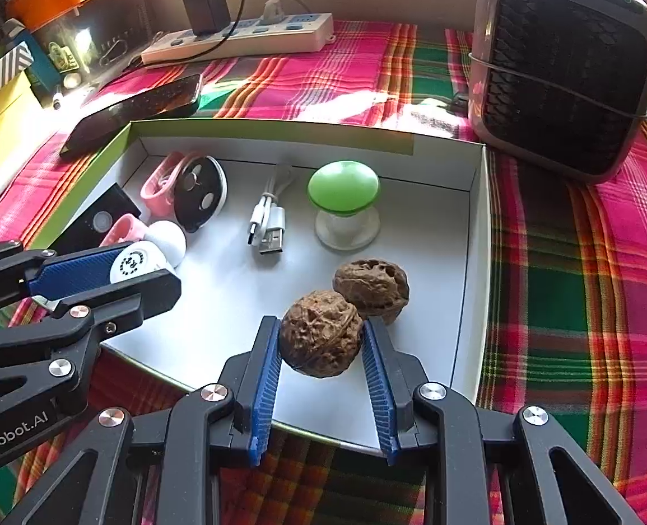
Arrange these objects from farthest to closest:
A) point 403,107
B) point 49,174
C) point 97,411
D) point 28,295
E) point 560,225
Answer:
point 49,174 → point 403,107 → point 560,225 → point 97,411 → point 28,295

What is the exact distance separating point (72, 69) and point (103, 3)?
0.410 ft

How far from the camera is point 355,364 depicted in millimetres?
139

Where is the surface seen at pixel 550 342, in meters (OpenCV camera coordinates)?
(0.105, 0.039, 0.131)

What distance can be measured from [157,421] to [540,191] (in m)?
0.221

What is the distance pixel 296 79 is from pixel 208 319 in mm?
229

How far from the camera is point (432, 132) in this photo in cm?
21.6

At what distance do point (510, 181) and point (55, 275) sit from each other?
24.7cm

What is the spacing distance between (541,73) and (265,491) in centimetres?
24.0

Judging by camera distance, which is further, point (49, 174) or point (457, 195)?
point (49, 174)

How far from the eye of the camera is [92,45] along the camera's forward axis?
37.4cm

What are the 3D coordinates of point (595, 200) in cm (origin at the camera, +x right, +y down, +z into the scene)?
(17.8, -3.7, 17.1)

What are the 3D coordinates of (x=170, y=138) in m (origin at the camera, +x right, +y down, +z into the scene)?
(-0.107, -0.085, 0.213)

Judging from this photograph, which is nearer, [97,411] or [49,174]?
[97,411]

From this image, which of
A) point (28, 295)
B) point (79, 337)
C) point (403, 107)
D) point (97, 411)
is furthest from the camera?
point (403, 107)

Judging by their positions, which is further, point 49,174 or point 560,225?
point 49,174

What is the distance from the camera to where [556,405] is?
116 millimetres

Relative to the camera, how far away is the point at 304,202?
0.189 meters

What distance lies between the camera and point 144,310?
122 mm

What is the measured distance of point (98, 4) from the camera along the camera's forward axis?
13.17 inches

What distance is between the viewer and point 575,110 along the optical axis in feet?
0.462

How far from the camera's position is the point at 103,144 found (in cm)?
26.3

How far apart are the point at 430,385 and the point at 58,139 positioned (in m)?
0.440
